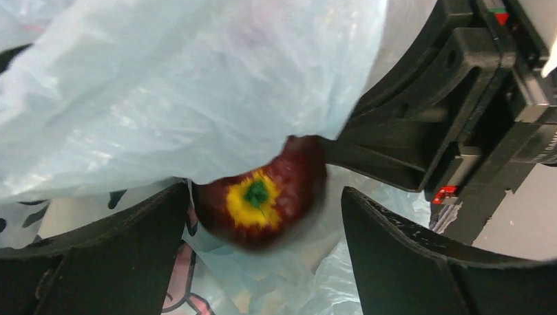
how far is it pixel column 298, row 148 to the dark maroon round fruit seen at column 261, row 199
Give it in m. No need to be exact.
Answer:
0.03 meters.
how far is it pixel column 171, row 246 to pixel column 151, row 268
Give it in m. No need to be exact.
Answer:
0.02 meters.
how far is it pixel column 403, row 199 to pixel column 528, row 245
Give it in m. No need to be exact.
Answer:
0.23 meters.
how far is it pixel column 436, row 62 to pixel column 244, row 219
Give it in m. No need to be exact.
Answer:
0.11 meters.
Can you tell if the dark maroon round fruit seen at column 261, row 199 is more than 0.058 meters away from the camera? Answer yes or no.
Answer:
Yes.
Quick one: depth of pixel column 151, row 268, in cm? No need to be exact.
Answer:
11 centimeters.
